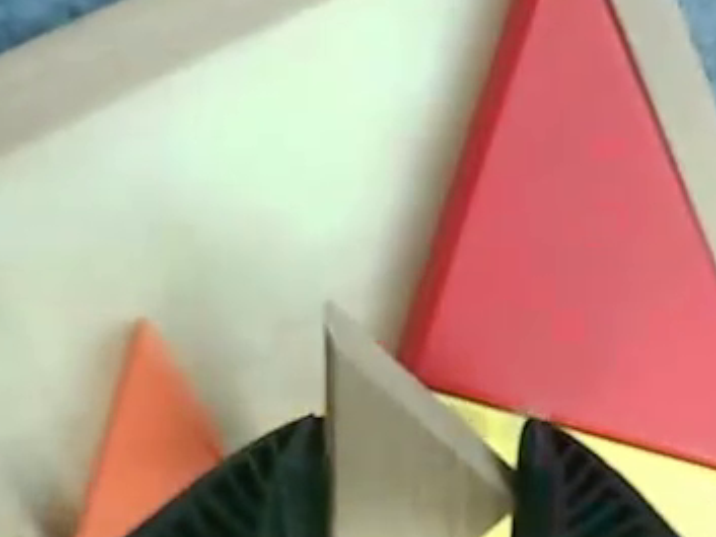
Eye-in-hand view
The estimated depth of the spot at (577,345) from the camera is 5.1 in.
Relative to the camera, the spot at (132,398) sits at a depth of 4.7 in.
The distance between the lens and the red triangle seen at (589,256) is 5.1 in.
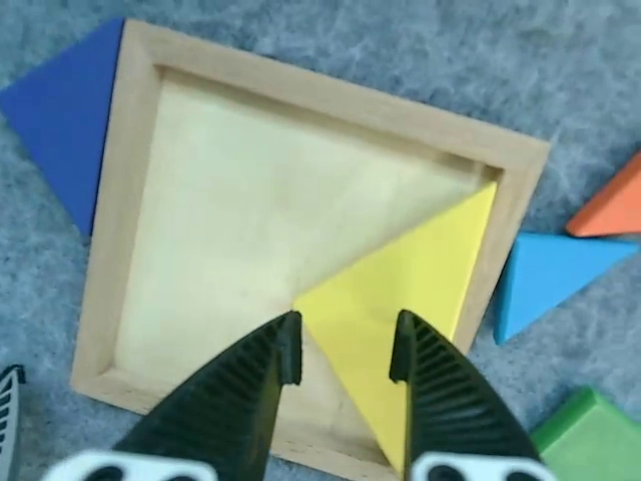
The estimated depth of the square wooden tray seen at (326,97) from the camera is 5.1 in.
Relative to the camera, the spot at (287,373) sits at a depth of 4.3 in.
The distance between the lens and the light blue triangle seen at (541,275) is 5.2 in.
